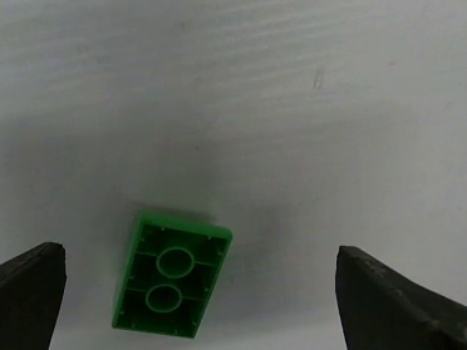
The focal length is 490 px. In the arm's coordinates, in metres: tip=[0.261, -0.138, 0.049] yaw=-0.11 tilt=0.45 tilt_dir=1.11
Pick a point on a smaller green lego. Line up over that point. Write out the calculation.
Smaller green lego: pixel (176, 257)
Spot straight below the gripper: (190, 225)
Error right in the picture ≈ -0.005 m
Error up in the picture ≈ -0.014 m
Picture right, in the arm's axes = (cos(yaw), sin(yaw)) = (cos(-0.11), sin(-0.11)) = (0.994, -0.110)
Picture up, in the arm's axes = (-sin(yaw), cos(yaw)) = (0.110, 0.994)
Move = error right × picture right + error up × picture up = -0.005 × (0.994, -0.110) + (-0.014) × (0.110, 0.994) = (-0.007, -0.013) m
Target = tip + move = (0.261, -0.138) + (-0.007, -0.013) = (0.254, -0.151) m
Length of the move = √((-0.007)² + (-0.013)²) = 0.015 m
Already lined up (within 0.02 m)? 0.015 < 0.02, so yes
